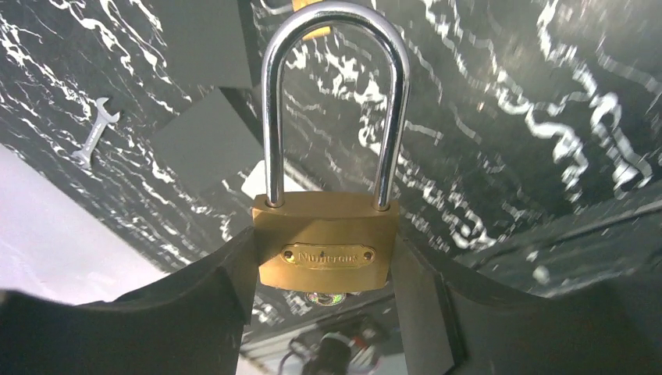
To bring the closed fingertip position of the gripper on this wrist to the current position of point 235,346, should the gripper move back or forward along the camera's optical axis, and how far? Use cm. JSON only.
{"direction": "back", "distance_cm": 4.5}

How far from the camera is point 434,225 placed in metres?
0.429

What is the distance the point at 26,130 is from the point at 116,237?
0.815ft

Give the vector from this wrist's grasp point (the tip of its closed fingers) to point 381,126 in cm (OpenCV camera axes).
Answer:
(6.3, -8.9, 22.4)

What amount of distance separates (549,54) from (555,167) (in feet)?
0.378

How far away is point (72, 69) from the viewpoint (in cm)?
46.4

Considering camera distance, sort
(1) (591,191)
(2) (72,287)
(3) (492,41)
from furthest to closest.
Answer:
(2) (72,287), (1) (591,191), (3) (492,41)

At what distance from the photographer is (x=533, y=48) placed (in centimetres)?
28.9

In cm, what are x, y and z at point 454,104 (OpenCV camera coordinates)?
(12.3, -8.6, 33.6)

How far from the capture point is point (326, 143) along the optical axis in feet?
1.341

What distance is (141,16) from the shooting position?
0.386 m

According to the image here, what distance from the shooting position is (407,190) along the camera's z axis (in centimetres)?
41.1

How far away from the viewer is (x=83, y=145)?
55.3 cm

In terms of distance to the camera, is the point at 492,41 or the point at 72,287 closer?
the point at 492,41

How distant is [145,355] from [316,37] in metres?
0.338

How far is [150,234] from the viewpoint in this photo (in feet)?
2.122

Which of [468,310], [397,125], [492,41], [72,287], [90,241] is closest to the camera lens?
[468,310]

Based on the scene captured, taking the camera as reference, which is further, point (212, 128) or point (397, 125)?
point (212, 128)

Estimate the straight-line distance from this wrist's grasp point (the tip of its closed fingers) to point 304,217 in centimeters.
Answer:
1.8

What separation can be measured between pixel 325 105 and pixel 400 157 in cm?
10.5

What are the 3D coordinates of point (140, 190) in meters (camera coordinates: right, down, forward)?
(-0.328, -0.001, 0.577)

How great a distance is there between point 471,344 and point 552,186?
0.357m

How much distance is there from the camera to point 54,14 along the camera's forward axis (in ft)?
1.388

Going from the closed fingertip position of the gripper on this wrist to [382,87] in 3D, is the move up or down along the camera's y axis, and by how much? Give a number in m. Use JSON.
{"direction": "up", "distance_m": 0.124}

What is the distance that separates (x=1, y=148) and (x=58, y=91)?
266mm

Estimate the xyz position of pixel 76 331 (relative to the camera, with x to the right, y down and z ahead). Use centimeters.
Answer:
(-3.2, 1.8, 4.2)
